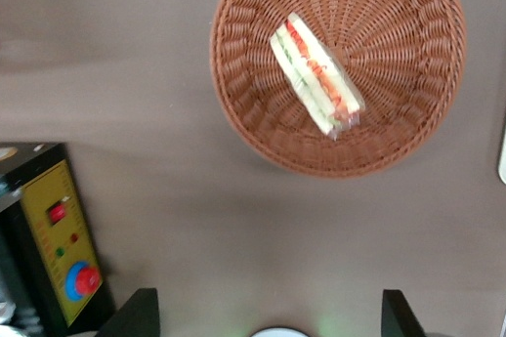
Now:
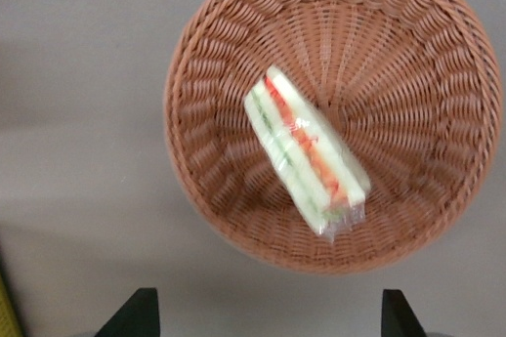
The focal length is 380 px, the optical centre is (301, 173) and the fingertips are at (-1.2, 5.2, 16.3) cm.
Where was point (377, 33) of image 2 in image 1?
out of view
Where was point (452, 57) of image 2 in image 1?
[430, 7]
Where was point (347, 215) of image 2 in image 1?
[346, 123]
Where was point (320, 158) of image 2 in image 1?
[328, 80]
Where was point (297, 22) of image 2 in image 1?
out of view
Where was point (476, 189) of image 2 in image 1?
[445, 112]
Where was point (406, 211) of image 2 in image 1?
[393, 130]
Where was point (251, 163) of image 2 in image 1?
[274, 91]
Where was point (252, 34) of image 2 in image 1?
out of view
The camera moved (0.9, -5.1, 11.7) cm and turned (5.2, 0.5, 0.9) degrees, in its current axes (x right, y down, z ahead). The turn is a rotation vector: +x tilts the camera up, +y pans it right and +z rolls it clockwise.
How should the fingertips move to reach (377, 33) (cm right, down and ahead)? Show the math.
Match in image 1: out of view, so can't triangulate
Depth ~ 34.4 cm
Right of the camera = (x - centre x) * depth / focal length = (377 - 301) * 34.4 / 380 = 6.9 cm
Down from the camera = (y - centre y) * depth / focal length = (33 - 173) * 34.4 / 380 = -12.7 cm
Offset = (right, down, depth) - fingertips = (6.9, -12.7, 34.4) - (-1.2, 5.2, 16.3) = (8.1, -17.9, 18.1) cm
Between the fingers? no
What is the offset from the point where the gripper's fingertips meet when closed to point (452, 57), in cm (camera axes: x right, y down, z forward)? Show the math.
Match in image 1: (430, 7)
Lens distortion: small
Corrected for the turn = (430, 7) rotated by (-5.2, -0.5, -0.9) degrees = (420, 45)
Parallax in x = 420 - 452 = -32 px
Pixels from centre = 420 - 301 = 119 px
Depth = (focal length * move right - pixels from centre * move ahead) / parallax = (380 * 0.9 - 119 * 11.7) / (-32) = (342 - 1392.3) / (-32) = -1050.3 / (-32) = 32.8 cm
Right of the camera = (x - centre x) * depth / focal length = (452 - 301) * 32.8 / 380 = 13.0 cm
Down from the camera = (y - centre y) * depth / focal length = (57 - 173) * 32.8 / 380 = -10.0 cm
Offset = (right, down, depth) - fingertips = (13.0, -10.0, 32.8) - (-1.2, 5.2, 16.3) = (14.2, -15.2, 16.5) cm
Between the fingers? no
